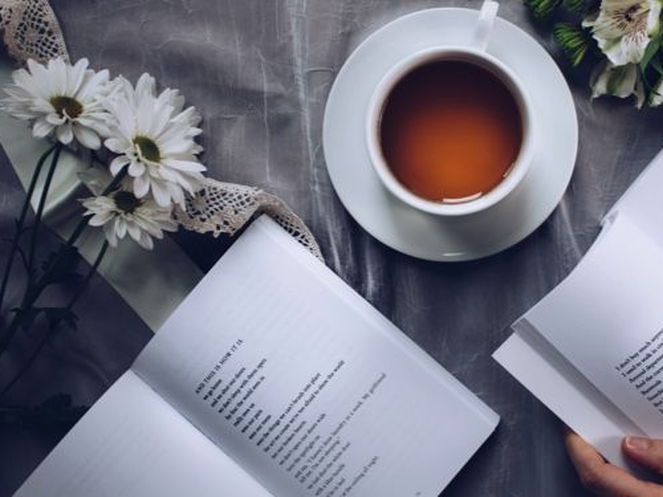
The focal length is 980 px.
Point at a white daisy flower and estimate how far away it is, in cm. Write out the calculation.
Position in the image: (155, 141)
Edges: (122, 78), (182, 208)
Size in pixels = sqrt((182 - 122)**2 + (208 - 78)**2) = 143 px
Actual size ~ 8.1 cm
Distance from the camera = focal length * actual size / size in pixels = 980 * 8.1 / 143 = 55.5 cm
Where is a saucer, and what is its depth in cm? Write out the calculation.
Position in the image: (403, 215)
Edges: (326, 111), (573, 167)
Size in pixels = sqrt((573 - 326)**2 + (167 - 111)**2) = 253 px
Actual size ~ 14.9 cm
Distance from the camera = focal length * actual size / size in pixels = 980 * 14.9 / 253 = 57.7 cm
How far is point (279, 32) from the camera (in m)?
0.602
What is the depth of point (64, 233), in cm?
60.5
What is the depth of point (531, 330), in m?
0.587
